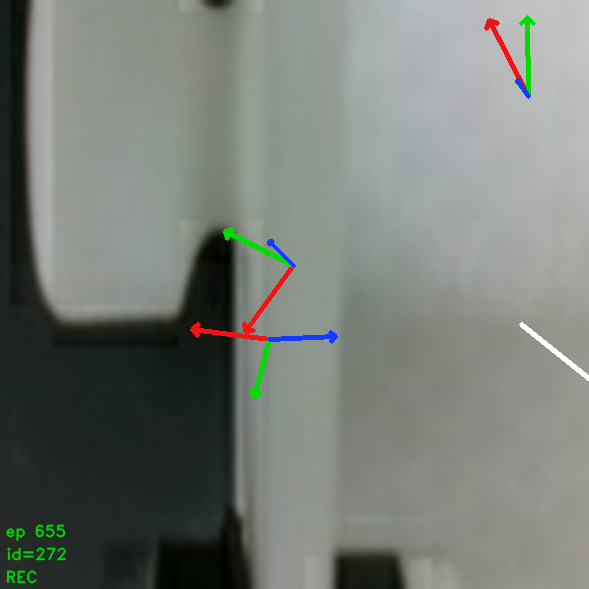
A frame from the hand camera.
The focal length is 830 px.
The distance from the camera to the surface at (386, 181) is 120 millimeters.
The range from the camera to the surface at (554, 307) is 127 millimeters.
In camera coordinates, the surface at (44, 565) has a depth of 133 millimeters.
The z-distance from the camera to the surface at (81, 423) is 127 millimeters.
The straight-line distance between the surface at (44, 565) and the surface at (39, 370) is 20 millimeters.
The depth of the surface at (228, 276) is 122 millimeters.
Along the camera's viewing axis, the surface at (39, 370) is 123 millimeters out.
